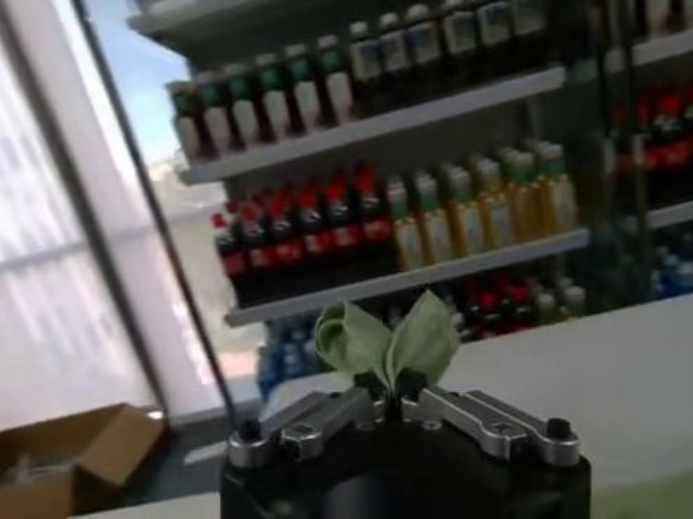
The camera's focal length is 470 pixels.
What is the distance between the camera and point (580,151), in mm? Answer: approximately 1002 millimetres
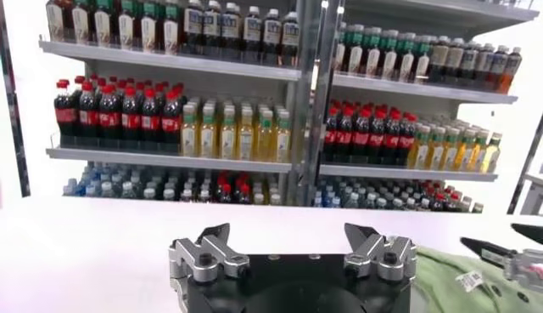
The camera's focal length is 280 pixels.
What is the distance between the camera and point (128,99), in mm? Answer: approximately 996 millimetres
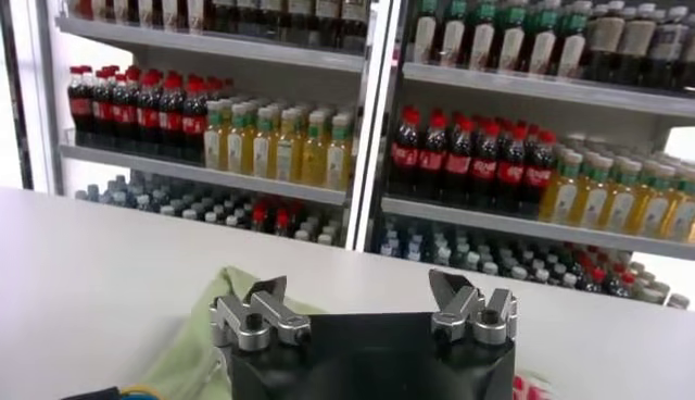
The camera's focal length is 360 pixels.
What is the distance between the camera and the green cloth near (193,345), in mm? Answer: approximately 271 millimetres
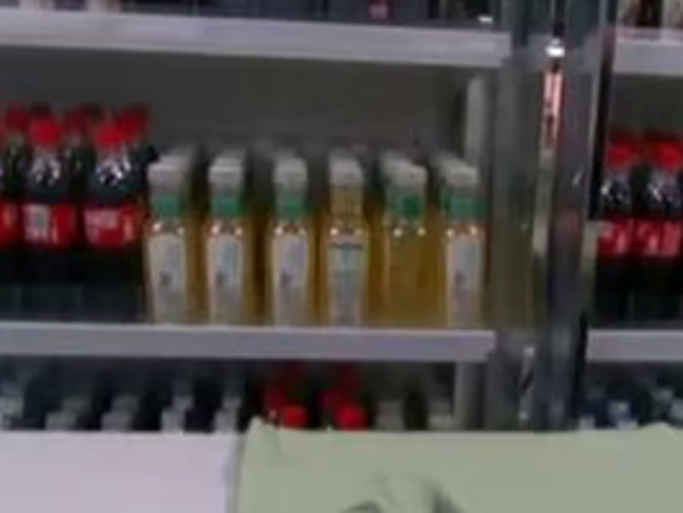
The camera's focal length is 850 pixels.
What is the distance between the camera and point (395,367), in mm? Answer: approximately 1283 millimetres
